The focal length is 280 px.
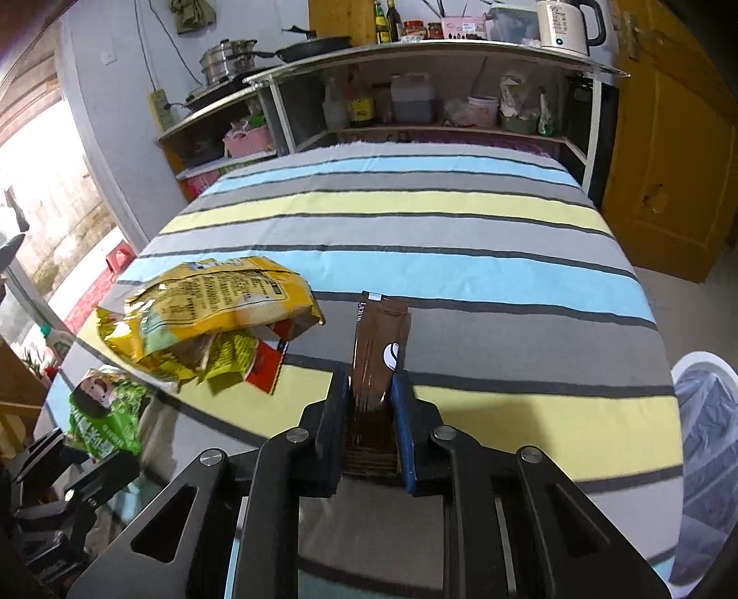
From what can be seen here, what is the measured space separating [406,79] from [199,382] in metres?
1.139

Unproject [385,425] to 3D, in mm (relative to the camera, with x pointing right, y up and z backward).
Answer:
(8, -48, -111)

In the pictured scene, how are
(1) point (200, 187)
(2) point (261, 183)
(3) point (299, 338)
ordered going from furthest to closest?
(1) point (200, 187)
(2) point (261, 183)
(3) point (299, 338)

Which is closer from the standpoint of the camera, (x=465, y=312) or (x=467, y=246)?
(x=465, y=312)

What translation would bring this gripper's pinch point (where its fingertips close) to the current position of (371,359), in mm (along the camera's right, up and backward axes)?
(1, 14, 2)

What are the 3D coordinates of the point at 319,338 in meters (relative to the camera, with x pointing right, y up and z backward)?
(-0.028, -0.017, -0.166)

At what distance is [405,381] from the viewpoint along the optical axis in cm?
11.0

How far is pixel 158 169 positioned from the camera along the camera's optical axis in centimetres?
95.5

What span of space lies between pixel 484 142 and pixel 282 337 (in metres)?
1.090

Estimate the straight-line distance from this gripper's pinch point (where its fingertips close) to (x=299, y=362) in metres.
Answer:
0.048

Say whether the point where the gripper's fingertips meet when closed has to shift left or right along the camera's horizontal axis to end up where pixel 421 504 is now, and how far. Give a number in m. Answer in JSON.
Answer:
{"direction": "right", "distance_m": 0.022}

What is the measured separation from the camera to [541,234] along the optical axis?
0.195 meters

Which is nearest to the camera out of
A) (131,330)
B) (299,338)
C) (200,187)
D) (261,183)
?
(131,330)

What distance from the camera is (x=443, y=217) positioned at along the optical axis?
22.7cm

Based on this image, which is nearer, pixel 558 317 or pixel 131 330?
pixel 131 330

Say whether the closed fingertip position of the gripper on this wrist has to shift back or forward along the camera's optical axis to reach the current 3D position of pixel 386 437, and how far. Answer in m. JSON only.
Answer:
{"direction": "back", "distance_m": 0.020}

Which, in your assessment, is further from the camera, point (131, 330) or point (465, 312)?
point (465, 312)

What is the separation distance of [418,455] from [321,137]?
1.231 m

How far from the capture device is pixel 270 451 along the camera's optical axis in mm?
68

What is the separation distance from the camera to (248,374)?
139 mm

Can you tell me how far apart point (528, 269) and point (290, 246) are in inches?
7.46

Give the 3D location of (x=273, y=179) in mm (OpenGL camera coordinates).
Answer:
(-135, 189, -364)

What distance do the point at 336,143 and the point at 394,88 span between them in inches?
15.13

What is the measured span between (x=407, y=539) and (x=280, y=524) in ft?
0.242

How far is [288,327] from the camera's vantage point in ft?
0.551

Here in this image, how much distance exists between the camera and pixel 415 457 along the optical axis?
0.070 metres

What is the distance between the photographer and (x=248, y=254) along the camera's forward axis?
0.241 m
